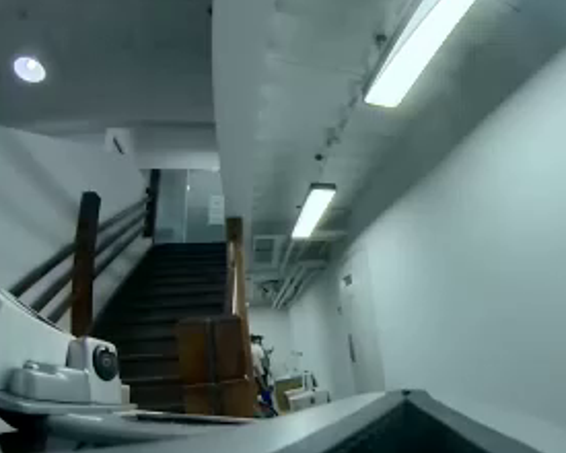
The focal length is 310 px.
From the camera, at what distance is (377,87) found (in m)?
1.286

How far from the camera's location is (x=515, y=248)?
3.695 ft

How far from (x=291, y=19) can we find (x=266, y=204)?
2091 mm

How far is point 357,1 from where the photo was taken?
1.241 meters

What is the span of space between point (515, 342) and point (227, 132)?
1900 millimetres

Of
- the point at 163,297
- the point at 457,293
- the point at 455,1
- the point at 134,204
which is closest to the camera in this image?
the point at 455,1

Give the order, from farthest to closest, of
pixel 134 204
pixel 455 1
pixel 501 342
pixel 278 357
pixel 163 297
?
1. pixel 278 357
2. pixel 134 204
3. pixel 163 297
4. pixel 501 342
5. pixel 455 1

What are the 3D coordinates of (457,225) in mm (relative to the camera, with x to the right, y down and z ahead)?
(970, -16, 1569)

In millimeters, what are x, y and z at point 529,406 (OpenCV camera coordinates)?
(1062, 865, 983)

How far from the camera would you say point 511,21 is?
3.582 feet

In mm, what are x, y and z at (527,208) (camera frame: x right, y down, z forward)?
(1030, -94, 1054)

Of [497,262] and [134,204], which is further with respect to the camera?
[134,204]

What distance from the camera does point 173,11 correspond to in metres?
3.410

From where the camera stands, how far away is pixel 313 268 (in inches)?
188.10

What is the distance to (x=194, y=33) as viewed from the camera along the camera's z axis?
3.778 metres

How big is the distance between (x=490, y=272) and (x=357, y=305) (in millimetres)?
2148

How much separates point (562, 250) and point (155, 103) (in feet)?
18.438

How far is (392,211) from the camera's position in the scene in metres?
2.430

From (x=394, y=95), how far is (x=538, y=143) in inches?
27.26

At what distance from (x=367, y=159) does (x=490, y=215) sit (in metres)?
1.367

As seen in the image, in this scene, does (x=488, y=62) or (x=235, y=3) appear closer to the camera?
(x=235, y=3)

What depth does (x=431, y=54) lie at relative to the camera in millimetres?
1069

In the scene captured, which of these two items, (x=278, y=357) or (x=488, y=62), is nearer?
(x=488, y=62)
